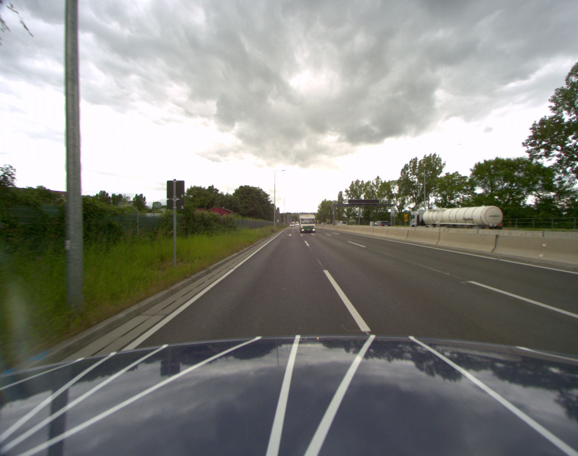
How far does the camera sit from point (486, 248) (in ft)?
29.6

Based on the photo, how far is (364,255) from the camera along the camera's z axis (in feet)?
33.4

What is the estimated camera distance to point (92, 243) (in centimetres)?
858

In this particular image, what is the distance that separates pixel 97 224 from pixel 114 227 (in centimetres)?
58

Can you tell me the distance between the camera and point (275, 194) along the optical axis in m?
40.8

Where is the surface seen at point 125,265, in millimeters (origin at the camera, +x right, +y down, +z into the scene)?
(-4657, 1064, 6537)

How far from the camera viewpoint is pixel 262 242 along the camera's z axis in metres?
19.6

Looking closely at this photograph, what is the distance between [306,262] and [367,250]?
15.2 feet

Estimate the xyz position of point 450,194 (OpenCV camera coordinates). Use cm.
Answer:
(3109, -651, 4105)

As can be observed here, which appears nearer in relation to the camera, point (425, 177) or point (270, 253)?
point (270, 253)

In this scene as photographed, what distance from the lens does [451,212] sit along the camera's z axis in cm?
2647

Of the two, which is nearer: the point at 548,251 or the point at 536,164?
the point at 548,251

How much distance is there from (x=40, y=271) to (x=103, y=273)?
142 cm

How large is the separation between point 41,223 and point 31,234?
40cm

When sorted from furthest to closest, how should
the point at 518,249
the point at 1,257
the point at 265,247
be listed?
the point at 265,247
the point at 518,249
the point at 1,257

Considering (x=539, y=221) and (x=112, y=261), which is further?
(x=539, y=221)

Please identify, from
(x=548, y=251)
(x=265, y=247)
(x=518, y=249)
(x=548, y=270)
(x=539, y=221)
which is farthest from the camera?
(x=539, y=221)

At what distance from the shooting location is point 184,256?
10174 millimetres

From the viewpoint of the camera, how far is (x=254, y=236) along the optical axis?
72.5 feet

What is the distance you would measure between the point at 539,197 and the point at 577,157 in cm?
1192

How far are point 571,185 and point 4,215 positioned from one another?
50702 mm

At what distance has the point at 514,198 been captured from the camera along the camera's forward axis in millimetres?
30324

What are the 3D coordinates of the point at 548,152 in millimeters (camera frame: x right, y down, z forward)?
(30921, -8937, 24765)
